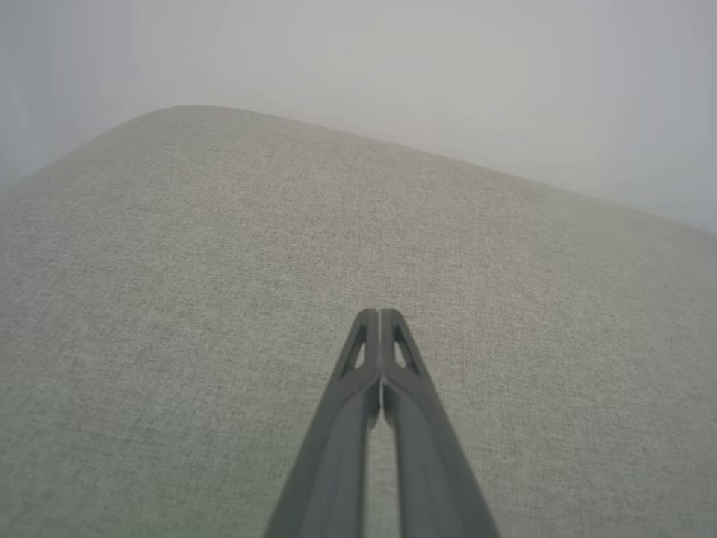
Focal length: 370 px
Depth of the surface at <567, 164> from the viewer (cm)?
58.8 cm or so.
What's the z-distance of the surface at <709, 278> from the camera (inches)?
It's 11.5 in away.
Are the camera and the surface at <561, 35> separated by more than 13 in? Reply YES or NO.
YES
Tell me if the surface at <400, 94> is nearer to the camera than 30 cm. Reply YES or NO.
NO
